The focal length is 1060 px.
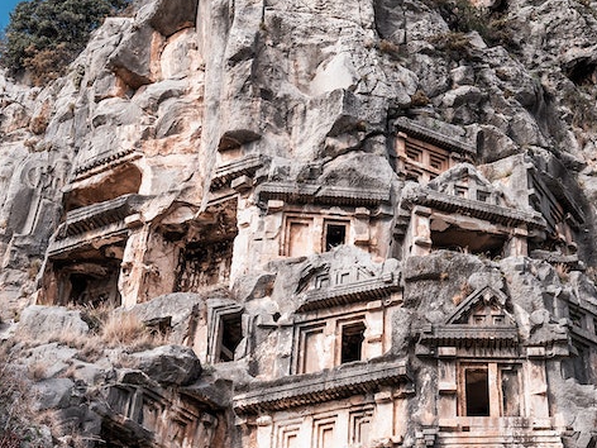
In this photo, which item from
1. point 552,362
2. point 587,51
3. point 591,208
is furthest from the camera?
point 587,51

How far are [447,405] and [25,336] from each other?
11.5 meters

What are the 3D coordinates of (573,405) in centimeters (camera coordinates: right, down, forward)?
(722, 476, 2719)

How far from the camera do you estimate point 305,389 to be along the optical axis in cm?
2932

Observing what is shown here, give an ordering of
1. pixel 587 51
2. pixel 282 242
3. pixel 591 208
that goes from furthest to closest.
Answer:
pixel 587 51, pixel 591 208, pixel 282 242

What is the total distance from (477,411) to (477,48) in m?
23.3

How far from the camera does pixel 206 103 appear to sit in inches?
1658

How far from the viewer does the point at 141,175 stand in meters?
43.4

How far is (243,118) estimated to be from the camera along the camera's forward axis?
39.9 meters

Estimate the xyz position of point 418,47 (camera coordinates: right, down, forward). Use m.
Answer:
(5.27, -7.76, 45.97)

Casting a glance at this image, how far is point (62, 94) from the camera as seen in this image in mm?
52073

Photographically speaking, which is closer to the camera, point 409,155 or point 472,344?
point 472,344

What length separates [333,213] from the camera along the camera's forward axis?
123 ft

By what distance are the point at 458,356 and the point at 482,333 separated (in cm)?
91

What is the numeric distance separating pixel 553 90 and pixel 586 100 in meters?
1.72

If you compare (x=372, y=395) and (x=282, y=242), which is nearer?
(x=372, y=395)

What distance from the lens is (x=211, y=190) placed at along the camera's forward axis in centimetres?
3955

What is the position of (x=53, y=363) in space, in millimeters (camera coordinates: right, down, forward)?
(-5655, 3255, 25505)

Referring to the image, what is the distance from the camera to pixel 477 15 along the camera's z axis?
178ft

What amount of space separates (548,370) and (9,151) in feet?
105

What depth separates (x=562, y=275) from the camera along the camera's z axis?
112ft

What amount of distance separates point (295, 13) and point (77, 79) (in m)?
13.5
